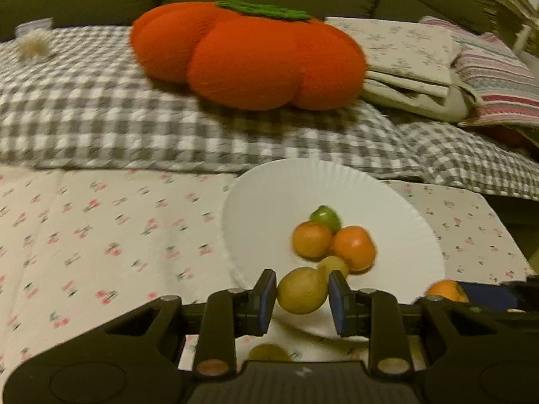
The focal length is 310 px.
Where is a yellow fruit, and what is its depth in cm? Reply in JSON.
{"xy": [301, 289], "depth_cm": 15.0}
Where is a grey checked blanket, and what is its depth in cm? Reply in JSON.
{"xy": [88, 107], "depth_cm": 28.3}
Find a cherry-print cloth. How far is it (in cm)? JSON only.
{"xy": [74, 248], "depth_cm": 21.6}
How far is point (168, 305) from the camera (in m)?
0.091
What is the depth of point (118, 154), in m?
0.291
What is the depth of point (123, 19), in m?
0.584
